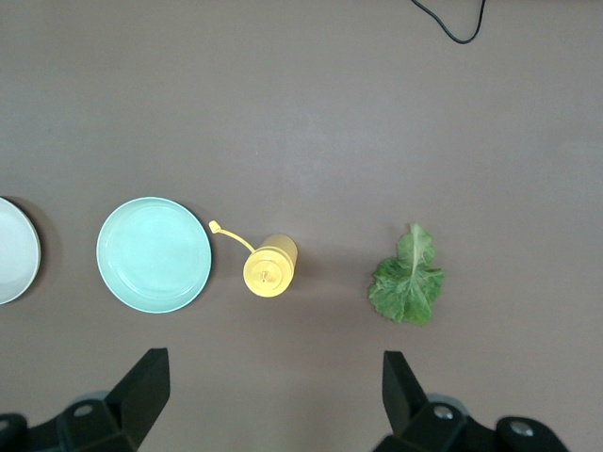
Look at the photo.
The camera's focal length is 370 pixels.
### What's the depth to pixel (242, 366)? Answer in inches. Digits only.
25.6

### What's the depth to pixel (232, 299)? Answer in inches. Digits only.
25.1

### What's the depth to pixel (46, 158)? Answer in inches. Digits only.
24.8

### What's the depth to pixel (189, 16)? Answer in inches. Digits only.
23.3

### What's the depth to pixel (410, 347)? Answer in inches. Digits only.
24.8

### What's the depth to pixel (93, 26)? Answer in inches. Digits only.
23.7

